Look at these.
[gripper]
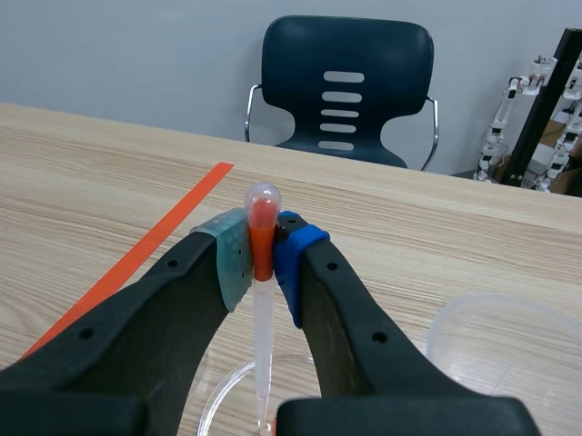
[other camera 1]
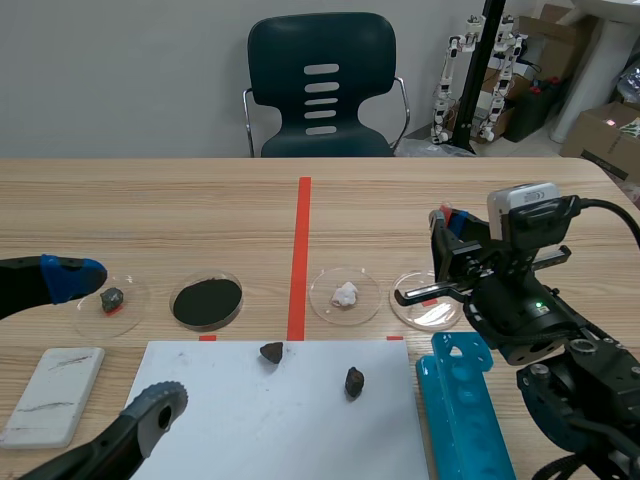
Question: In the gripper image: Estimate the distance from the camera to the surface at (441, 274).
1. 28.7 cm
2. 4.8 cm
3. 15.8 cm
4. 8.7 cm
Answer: 1

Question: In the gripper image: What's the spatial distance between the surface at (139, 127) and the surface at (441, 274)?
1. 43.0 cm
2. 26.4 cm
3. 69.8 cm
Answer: 1

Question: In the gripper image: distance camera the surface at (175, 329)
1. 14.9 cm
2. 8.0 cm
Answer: 2

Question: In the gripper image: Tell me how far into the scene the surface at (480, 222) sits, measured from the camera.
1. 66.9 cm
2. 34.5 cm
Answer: 2

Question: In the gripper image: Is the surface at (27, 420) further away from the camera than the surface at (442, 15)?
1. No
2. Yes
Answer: 1

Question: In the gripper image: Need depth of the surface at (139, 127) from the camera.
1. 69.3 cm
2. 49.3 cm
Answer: 2

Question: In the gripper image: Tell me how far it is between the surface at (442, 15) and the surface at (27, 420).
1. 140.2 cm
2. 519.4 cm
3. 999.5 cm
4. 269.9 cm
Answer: 1

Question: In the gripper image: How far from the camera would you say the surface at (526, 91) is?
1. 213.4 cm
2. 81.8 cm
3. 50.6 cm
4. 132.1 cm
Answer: 4

